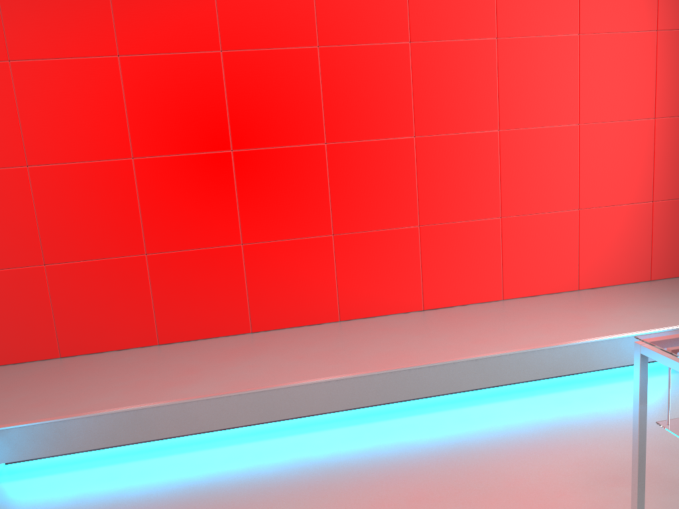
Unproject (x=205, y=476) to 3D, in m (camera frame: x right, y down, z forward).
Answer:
(-0.53, 0.88, 2.32)

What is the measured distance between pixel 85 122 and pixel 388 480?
2.20m

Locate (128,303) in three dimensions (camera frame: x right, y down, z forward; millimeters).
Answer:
(-1113, 258, 3108)

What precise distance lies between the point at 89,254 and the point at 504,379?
215 cm

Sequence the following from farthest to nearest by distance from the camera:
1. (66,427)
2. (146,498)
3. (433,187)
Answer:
(433,187)
(66,427)
(146,498)

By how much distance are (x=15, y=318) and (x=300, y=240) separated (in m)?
1.52

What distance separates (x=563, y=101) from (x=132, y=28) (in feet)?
7.78

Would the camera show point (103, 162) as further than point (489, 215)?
No

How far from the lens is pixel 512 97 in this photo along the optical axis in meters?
3.32

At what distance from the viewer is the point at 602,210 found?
355 centimetres

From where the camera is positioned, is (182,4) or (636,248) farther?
(636,248)

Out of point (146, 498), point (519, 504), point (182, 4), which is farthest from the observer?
point (182, 4)

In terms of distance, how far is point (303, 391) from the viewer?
2528 millimetres

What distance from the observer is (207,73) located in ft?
9.80

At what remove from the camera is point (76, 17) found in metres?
2.83

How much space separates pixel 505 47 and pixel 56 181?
2.49 metres

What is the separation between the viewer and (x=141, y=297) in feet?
10.2

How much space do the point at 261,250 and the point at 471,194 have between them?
1.23m

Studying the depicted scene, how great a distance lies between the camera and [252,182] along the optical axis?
312 centimetres

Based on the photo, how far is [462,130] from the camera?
3.30m

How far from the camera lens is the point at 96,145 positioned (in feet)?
9.66

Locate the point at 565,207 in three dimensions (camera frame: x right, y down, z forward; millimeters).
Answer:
(1348, -278, 3499)

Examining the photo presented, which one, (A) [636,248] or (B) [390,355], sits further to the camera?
(A) [636,248]
